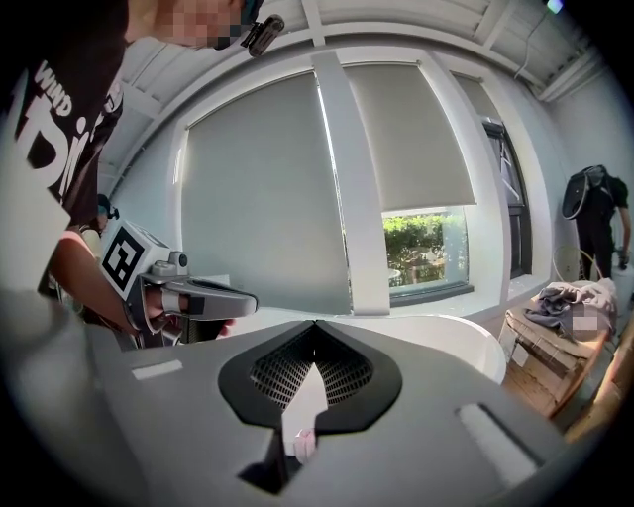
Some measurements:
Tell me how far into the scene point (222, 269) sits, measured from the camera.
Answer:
111.1 cm
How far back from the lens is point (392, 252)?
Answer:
105.9 cm
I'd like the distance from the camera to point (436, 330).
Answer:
58.9 cm
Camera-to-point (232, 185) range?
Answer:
103.8 cm
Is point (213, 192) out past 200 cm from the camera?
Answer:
no
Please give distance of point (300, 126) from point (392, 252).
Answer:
115.8 cm
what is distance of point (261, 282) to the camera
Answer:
105.4 cm
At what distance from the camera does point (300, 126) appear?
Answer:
91.4 cm
